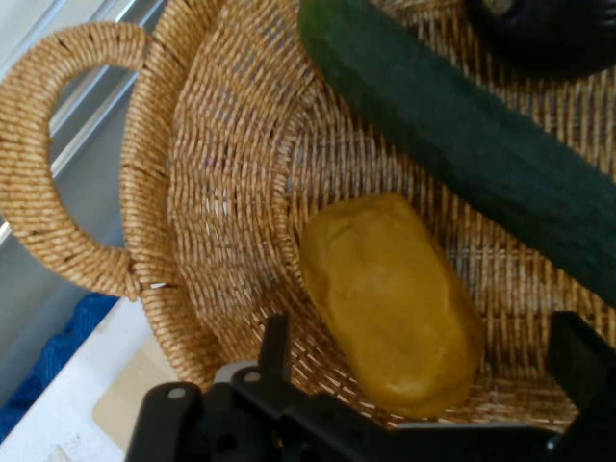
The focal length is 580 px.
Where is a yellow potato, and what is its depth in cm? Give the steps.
Position in the image: (391, 302)
Edges: (334, 204), (454, 406)
Size in the image = sqrt((454 - 334)^2 + (406 - 204)^2) = 235 px
Actual size ≈ 9.0 cm
Depth = focal length * actual size / size in the image = 580 * 9.0 / 235 = 22.2 cm
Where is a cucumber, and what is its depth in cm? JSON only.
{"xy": [463, 144], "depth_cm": 22.2}
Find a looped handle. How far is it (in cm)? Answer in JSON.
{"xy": [26, 166], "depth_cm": 19.2}
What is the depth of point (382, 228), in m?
0.223
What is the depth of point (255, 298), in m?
0.268
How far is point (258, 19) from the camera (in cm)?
26.5
